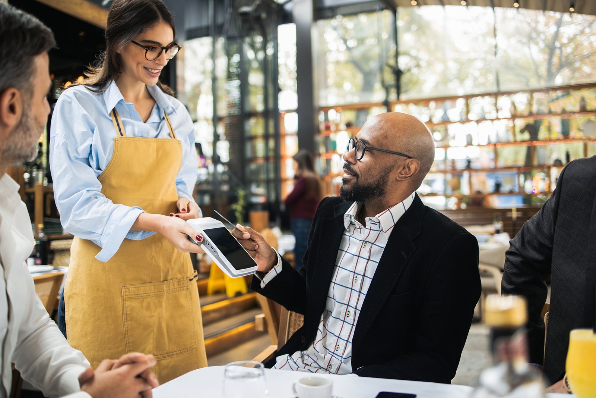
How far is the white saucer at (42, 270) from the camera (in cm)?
311.3
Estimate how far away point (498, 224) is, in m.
7.109
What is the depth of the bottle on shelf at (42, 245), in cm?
361.3
